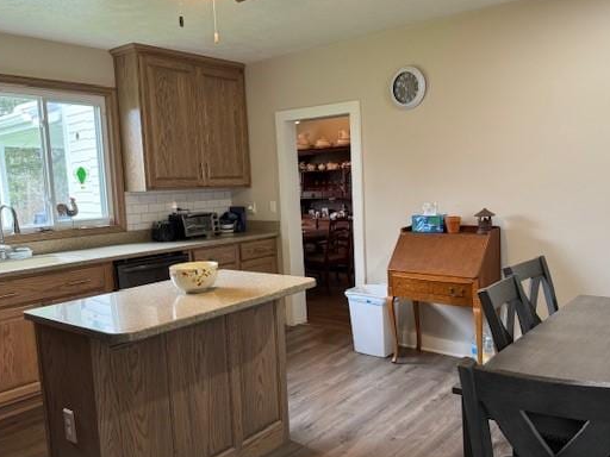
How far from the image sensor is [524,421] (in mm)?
1124

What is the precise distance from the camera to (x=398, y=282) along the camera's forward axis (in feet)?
12.2

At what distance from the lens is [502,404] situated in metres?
1.13

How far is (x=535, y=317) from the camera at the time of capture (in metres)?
2.17

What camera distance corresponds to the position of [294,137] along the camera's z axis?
4.94 m

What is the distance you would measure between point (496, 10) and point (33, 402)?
154 inches

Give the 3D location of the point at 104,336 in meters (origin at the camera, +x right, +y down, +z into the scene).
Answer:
(-0.66, 0.36, 1.81)

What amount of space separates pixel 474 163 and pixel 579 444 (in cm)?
286

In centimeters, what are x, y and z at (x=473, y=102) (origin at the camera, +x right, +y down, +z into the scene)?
(116, -87, 369)

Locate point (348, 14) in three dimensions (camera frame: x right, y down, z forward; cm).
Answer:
(29, -143, 363)

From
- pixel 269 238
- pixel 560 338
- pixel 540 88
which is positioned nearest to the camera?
pixel 560 338

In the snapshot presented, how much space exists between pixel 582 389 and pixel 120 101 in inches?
164

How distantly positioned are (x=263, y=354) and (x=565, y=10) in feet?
8.96

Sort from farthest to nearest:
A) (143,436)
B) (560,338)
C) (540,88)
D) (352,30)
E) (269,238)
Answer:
(269,238)
(352,30)
(540,88)
(143,436)
(560,338)

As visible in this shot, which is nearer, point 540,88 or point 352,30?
point 540,88

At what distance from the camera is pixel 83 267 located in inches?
143

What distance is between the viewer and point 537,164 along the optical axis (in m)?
3.45

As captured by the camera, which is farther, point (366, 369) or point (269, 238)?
point (269, 238)

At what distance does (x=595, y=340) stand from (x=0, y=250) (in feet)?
11.9

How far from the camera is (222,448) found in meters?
2.44

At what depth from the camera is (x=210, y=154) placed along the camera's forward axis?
4782 millimetres

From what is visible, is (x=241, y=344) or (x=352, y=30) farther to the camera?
(x=352, y=30)

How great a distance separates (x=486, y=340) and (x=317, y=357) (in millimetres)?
1259
